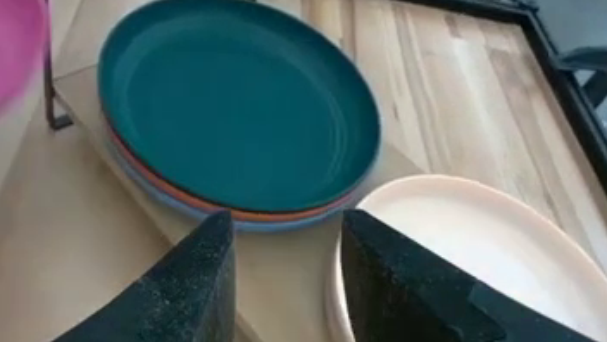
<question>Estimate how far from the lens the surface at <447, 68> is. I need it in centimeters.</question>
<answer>Approximately 62.6cm</answer>
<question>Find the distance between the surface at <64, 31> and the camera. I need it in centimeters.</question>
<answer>Approximately 48.9cm</answer>
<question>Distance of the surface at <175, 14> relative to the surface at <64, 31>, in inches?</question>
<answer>Approximately 6.5in</answer>
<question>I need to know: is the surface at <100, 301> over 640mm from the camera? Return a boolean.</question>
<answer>False</answer>
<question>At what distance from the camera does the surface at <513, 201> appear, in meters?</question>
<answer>Approximately 0.383m</answer>
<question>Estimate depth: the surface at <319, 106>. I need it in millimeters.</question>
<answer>Approximately 405mm</answer>
